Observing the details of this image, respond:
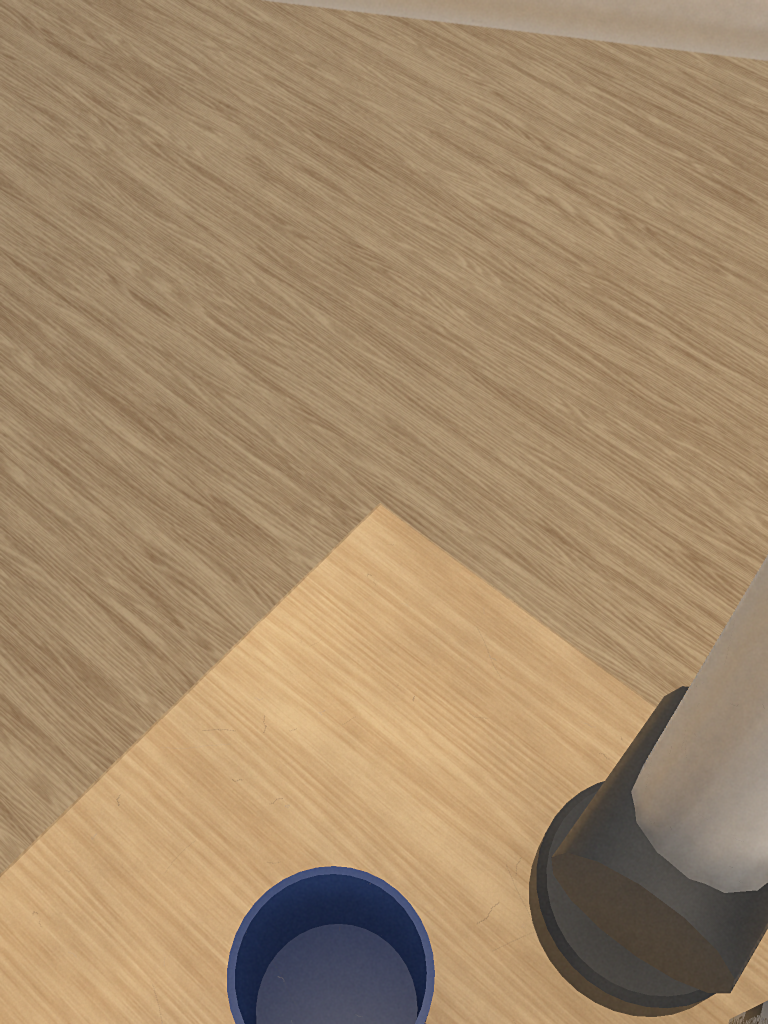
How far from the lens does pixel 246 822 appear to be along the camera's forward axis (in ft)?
1.76

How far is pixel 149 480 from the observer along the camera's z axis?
1.70 metres

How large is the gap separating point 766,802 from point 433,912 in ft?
0.81

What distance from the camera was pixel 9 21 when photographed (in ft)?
7.43

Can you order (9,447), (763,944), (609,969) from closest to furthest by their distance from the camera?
(609,969)
(763,944)
(9,447)

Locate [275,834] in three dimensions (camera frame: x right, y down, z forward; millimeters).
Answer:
(-51, 153, 534)

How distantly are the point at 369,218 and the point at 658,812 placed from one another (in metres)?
1.74

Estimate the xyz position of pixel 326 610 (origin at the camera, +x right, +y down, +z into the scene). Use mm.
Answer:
(-30, 52, 596)

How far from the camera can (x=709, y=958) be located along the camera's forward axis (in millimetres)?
385

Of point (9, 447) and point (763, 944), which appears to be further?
point (9, 447)

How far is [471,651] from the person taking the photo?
0.58 metres

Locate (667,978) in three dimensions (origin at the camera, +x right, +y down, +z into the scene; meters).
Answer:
(0.118, 0.195, 0.470)

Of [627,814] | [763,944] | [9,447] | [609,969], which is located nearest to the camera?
[627,814]

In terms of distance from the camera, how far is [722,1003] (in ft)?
1.63

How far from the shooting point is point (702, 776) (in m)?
0.33

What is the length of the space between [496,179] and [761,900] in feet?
5.96

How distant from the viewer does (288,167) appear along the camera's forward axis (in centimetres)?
205.6

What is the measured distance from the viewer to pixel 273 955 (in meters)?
0.50

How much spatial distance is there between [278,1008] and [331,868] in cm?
10.2

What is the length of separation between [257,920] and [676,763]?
182 millimetres

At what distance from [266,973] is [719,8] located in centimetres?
45.9

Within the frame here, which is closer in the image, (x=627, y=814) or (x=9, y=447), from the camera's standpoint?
(x=627, y=814)

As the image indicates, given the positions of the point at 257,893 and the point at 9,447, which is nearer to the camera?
the point at 257,893
